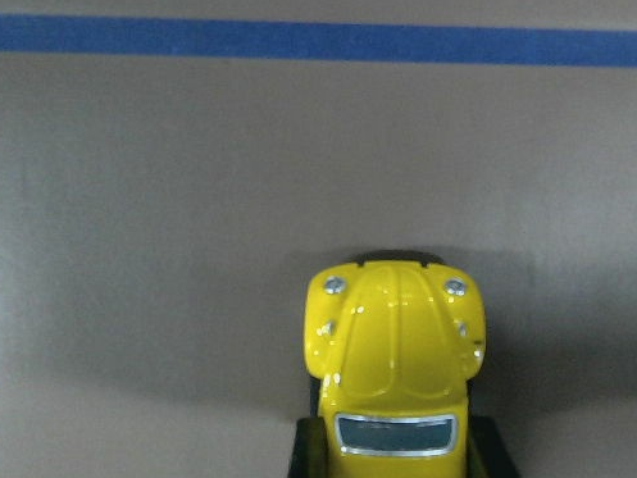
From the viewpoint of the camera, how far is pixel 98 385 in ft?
0.610

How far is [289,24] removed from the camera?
0.555 feet

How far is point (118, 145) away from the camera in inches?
6.93

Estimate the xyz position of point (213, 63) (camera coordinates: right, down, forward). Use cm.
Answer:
(-3.0, -5.0, 17.2)

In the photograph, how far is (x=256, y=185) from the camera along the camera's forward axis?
17.6 centimetres

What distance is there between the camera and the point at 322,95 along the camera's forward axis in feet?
0.563

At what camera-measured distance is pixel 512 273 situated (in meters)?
0.176

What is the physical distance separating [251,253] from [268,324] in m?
0.023

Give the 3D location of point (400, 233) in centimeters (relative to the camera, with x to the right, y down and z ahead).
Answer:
(2.5, -0.2, 17.6)

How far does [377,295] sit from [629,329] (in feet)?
0.281

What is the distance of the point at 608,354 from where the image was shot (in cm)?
17.8

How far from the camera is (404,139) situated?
17.2 cm

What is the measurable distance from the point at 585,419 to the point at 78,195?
0.553 feet

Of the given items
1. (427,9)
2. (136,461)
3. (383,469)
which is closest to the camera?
(383,469)

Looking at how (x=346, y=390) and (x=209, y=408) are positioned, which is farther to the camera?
(x=209, y=408)

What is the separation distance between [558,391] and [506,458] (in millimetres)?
58

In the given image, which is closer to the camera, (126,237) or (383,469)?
(383,469)

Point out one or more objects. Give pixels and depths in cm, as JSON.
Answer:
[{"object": "car", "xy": [394, 374], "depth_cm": 14.4}]
